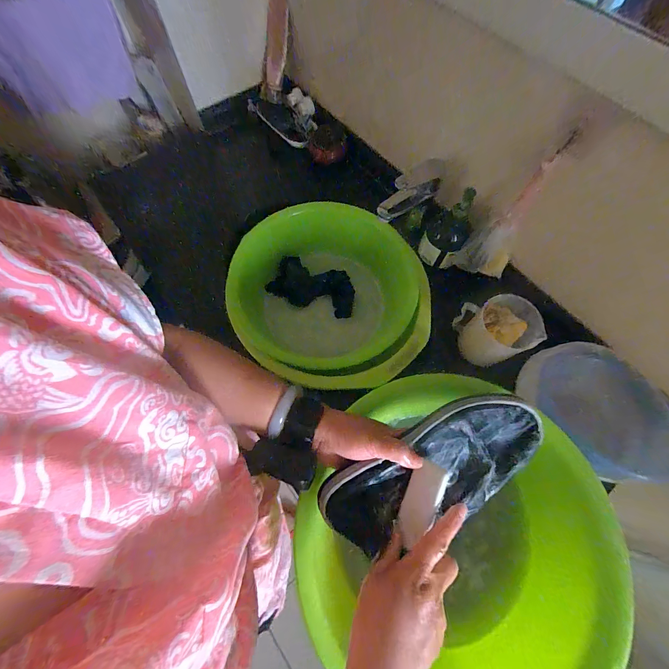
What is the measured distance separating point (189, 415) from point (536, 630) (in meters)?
0.477

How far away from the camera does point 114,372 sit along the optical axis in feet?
0.656

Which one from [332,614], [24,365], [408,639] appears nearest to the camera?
[24,365]

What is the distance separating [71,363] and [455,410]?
339mm

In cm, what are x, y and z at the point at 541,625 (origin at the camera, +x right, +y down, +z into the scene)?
(24.9, 35.1, 36.1)

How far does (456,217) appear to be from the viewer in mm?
559

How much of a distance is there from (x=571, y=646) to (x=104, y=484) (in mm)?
501

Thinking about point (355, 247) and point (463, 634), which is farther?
point (355, 247)

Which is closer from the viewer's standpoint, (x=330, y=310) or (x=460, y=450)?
(x=460, y=450)

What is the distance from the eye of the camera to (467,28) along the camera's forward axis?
27.1 cm

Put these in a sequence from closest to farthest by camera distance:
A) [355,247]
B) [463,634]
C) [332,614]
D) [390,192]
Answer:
[332,614] → [463,634] → [390,192] → [355,247]

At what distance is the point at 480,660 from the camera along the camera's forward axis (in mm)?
357

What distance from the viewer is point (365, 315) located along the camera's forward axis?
0.698 m

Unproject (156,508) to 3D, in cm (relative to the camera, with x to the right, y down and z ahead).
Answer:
(-12.1, 11.8, 20.3)

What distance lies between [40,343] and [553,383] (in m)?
0.756

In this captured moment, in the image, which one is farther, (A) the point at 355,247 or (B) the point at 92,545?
(A) the point at 355,247

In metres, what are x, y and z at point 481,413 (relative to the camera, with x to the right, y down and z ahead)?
(0.166, 0.090, 0.338)

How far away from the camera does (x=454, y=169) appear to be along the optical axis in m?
0.481

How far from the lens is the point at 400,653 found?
0.763 ft

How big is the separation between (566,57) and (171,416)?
541 millimetres

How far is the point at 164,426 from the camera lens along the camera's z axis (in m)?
0.229

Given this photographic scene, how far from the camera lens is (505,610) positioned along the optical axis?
0.389 meters

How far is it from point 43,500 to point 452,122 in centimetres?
53.9
